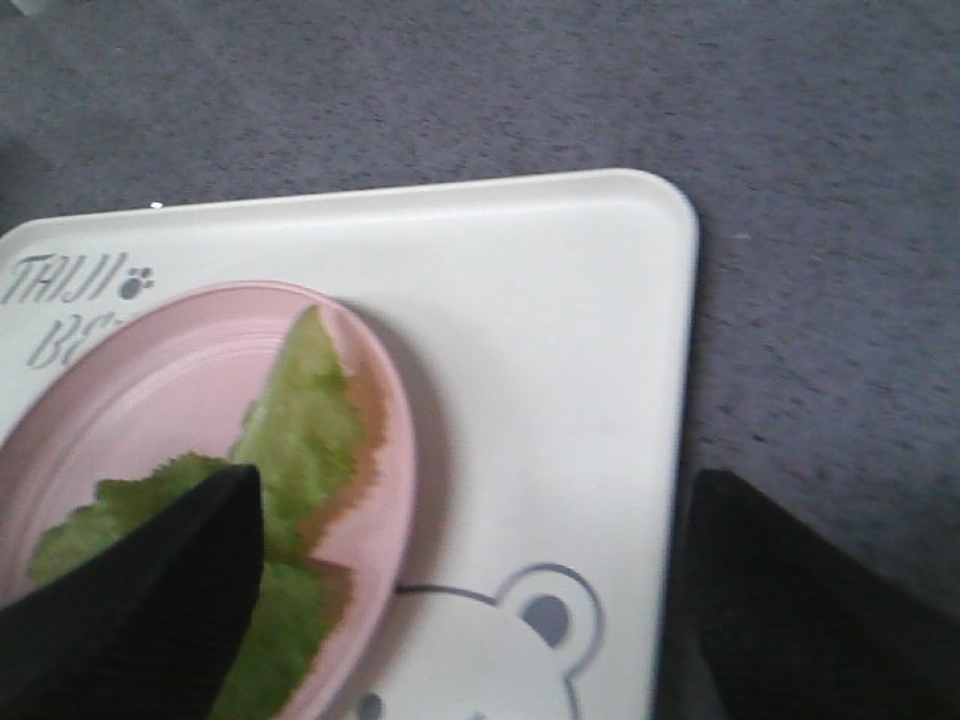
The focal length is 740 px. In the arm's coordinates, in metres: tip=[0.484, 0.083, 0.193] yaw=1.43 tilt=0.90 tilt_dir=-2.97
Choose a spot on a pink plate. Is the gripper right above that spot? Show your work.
Pink plate: at (165, 390)
Spot straight below the gripper: (619, 616)
Error right in the picture ~ -0.196 m
Error up in the picture ~ 0.102 m
Picture right, in the arm's axes = (cos(yaw), sin(yaw)) = (cos(1.43), sin(1.43)) = (0.140, 0.990)
Picture up, in the arm's axes = (-sin(yaw), cos(yaw)) = (-0.990, 0.140)
Move = error right * picture right + error up * picture up = -0.196 * (0.140, 0.990) + 0.102 * (-0.990, 0.140) = (-0.128, -0.180) m
Target = tip + move = (0.484, 0.083) + (-0.128, -0.180) = (0.356, -0.097) m
Length of the move = sqrt((-0.128)**2 + (-0.180)**2) = 0.221 m
Lined up (within 0.02 m)? 0.221 >= 0.02, so no
